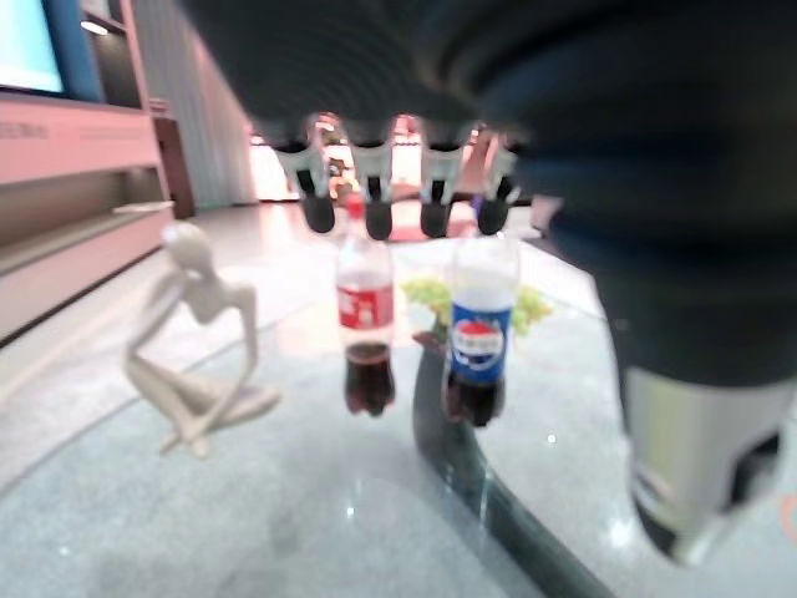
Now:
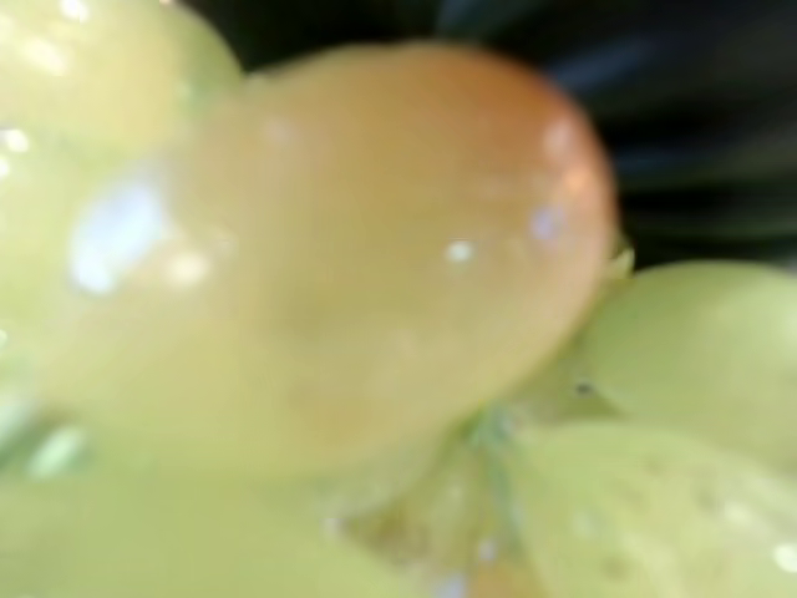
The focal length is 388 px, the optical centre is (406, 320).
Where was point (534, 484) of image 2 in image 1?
out of view
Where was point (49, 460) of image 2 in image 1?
out of view
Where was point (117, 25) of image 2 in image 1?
out of view
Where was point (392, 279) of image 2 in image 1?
out of view
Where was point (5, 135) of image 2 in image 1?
out of view
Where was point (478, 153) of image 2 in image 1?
out of view
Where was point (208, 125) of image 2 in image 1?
out of view
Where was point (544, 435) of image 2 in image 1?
out of view
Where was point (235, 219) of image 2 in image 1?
out of view
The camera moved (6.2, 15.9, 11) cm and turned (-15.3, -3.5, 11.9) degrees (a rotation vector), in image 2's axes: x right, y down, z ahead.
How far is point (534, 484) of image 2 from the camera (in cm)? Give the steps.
In image 1: out of view, so can't triangulate
Estimated depth ≈ 6.6 cm
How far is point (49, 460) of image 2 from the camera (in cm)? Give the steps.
In image 1: out of view, so can't triangulate
Estimated depth ≈ 5.8 cm
